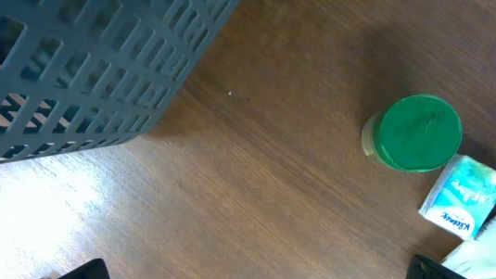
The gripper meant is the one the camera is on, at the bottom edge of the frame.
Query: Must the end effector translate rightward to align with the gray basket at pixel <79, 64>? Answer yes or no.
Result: No
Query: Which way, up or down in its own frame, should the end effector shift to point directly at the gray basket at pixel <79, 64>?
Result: Up.
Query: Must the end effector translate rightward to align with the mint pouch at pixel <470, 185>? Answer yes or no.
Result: Yes
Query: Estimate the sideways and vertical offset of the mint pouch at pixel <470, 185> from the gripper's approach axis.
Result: 0.208 m right / 0.074 m down.
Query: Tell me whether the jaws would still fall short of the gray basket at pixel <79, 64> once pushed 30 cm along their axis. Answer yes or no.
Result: No
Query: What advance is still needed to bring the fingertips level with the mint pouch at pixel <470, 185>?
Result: 0.187 m forward.
